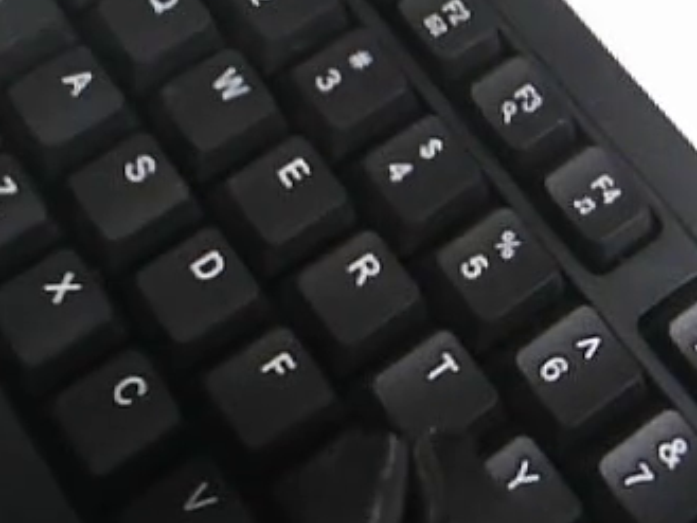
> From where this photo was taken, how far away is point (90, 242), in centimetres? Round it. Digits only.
16
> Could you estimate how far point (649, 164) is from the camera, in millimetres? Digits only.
160
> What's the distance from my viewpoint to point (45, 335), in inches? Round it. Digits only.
6
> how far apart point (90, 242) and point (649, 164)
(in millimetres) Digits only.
86
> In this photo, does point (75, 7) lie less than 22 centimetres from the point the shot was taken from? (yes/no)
yes
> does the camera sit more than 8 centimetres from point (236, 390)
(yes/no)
yes
